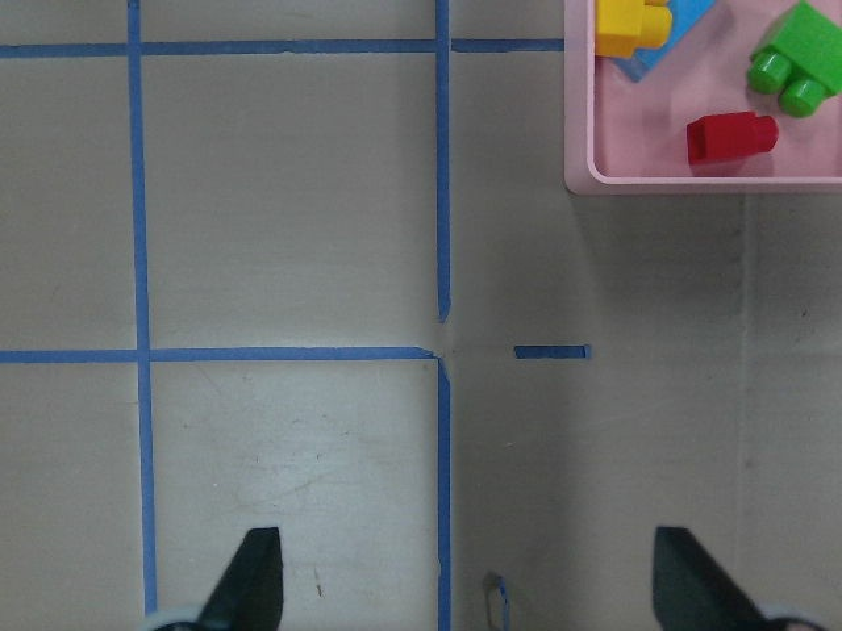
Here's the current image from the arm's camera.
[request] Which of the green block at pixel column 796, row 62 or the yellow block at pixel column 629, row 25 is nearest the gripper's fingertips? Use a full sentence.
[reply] Of the green block at pixel column 796, row 62 and the yellow block at pixel column 629, row 25, the fingers are closer to the yellow block.
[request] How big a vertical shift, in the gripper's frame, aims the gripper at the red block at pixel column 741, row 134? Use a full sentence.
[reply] In the tool frame, the up-or-down offset from the tool line to the red block at pixel column 741, row 134 is 15.8 cm up.
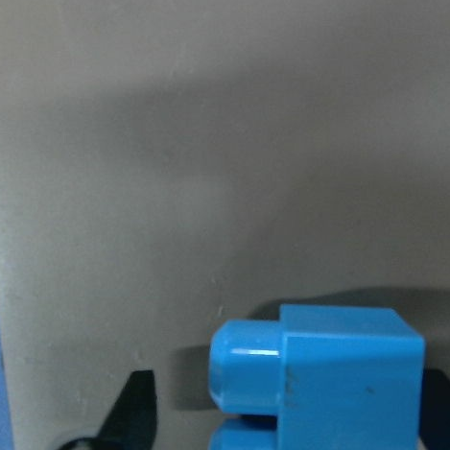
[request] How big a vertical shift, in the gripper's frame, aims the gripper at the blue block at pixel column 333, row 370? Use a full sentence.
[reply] In the tool frame, the up-or-down offset from the tool line to the blue block at pixel column 333, row 370 is 2.2 cm up.
